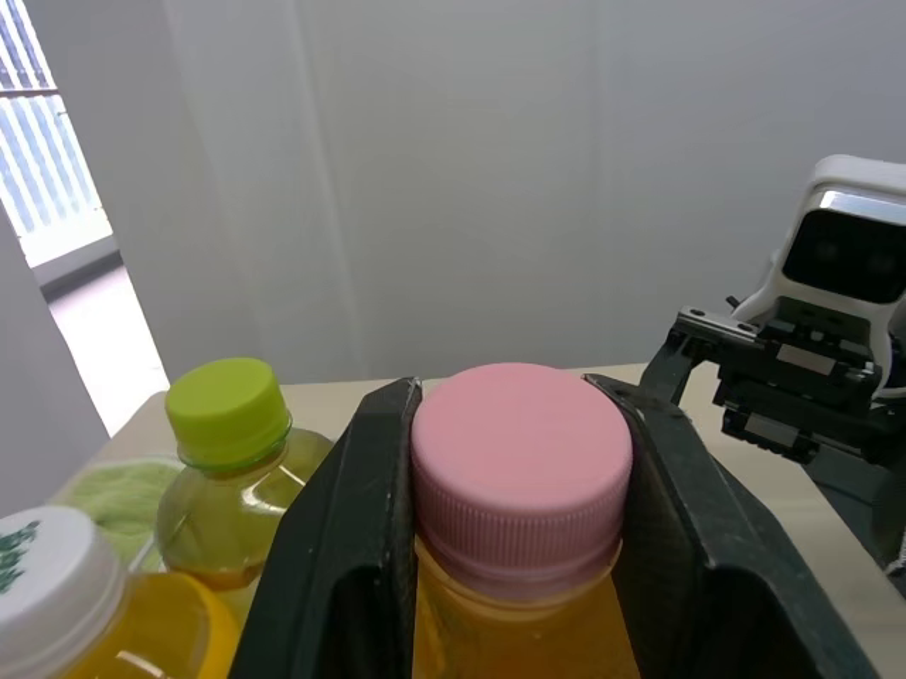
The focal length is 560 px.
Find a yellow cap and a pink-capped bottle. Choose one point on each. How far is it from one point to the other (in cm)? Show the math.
Yellow cap: at (228, 413), depth ≈ 13.5 cm
Pink-capped bottle: at (524, 449), depth ≈ 7.5 cm
Gap in the image plane ≈ 6.5 cm
Depth gap = 13.5 − 7.5 = 6.0 cm
Distance = √(gap in the image plane² + depth gap²) = √(6.5² + 6.0²) = 8.8 cm
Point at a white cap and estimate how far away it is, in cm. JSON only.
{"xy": [61, 572], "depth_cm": 10.1}
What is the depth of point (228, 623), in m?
0.139
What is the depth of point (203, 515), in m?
0.144
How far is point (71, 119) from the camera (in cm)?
77.3
